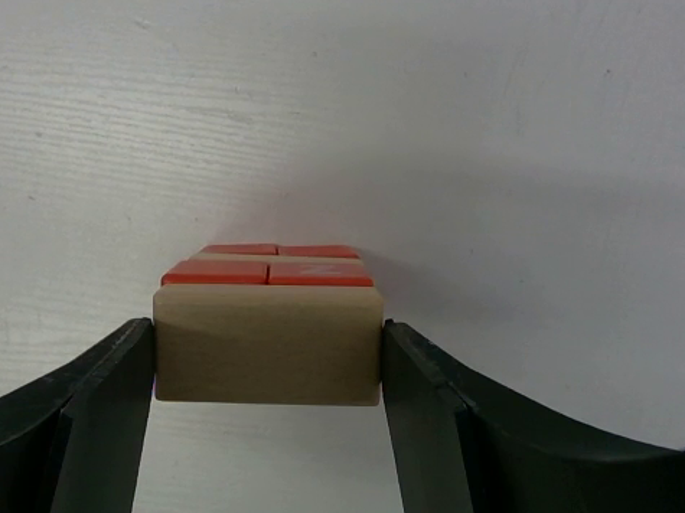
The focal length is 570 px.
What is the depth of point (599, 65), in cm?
21.7
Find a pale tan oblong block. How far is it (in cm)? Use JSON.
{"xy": [234, 343], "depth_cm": 14.5}
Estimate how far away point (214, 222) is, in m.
0.23
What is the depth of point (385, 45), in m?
0.22
